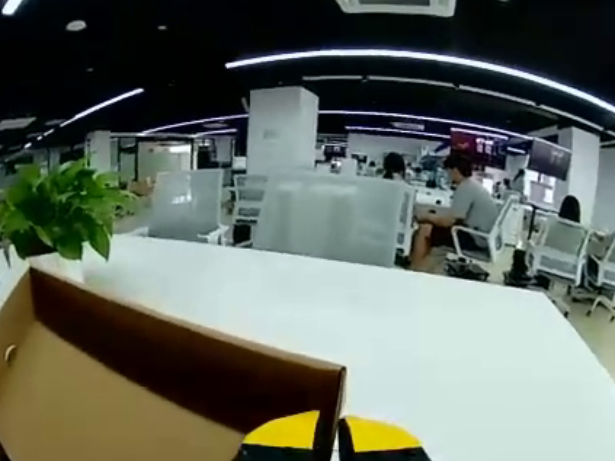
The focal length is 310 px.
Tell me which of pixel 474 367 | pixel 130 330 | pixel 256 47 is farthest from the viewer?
pixel 256 47

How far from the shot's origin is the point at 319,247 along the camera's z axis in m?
0.980

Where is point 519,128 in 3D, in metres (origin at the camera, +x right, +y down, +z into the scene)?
(3.967, -2.138, 4.612)

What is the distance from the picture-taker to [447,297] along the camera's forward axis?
65.4cm

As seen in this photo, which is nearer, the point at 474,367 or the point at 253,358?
the point at 253,358

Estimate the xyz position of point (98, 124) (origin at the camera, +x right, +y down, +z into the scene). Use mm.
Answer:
(-3887, -2161, 4519)

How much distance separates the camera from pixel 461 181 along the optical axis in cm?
250.3

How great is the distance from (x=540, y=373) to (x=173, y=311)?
683mm

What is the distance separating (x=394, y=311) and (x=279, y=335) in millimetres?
241

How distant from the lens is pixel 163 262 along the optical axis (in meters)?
0.838

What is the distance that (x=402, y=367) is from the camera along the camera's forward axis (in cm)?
40.2

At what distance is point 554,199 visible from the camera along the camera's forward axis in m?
2.722

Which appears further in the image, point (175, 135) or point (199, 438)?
point (175, 135)

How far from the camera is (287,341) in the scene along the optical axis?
470 millimetres

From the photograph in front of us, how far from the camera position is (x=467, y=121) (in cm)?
489.5

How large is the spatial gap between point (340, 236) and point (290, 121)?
16.185 ft

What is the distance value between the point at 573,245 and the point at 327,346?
2.705m

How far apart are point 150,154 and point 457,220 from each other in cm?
506.0

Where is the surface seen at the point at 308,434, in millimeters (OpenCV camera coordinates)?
(0, 64, 81)

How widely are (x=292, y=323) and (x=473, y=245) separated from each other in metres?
2.176

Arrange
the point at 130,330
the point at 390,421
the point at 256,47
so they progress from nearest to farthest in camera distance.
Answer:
the point at 130,330, the point at 390,421, the point at 256,47

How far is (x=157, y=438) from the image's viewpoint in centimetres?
12.8
